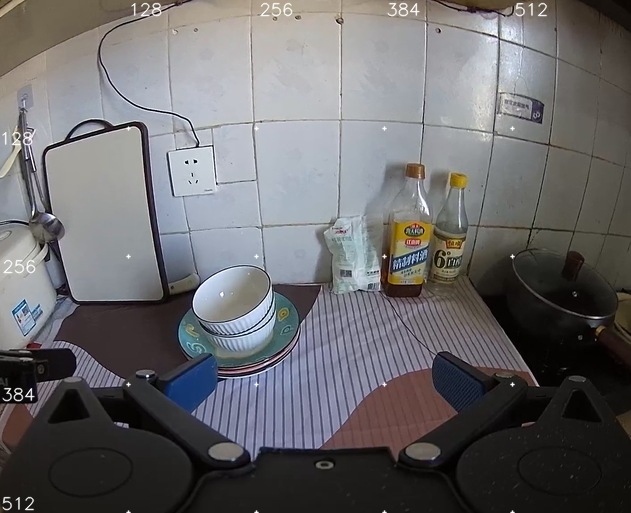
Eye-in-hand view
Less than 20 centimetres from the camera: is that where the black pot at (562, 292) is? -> No
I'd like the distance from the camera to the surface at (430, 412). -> Approximately 40.8 centimetres
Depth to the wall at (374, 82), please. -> Approximately 51.8 centimetres
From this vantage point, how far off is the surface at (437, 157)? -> Approximately 58.7 centimetres
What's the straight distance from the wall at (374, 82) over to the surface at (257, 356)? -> Approximately 49.7 centimetres
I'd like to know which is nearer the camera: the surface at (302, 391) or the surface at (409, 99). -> The surface at (302, 391)
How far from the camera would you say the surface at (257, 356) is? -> Approximately 47.9 centimetres
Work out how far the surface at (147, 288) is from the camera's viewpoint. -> Approximately 62.4 centimetres
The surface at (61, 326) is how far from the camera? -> Approximately 55.4 centimetres
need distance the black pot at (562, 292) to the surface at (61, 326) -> Approximately 101.4 centimetres
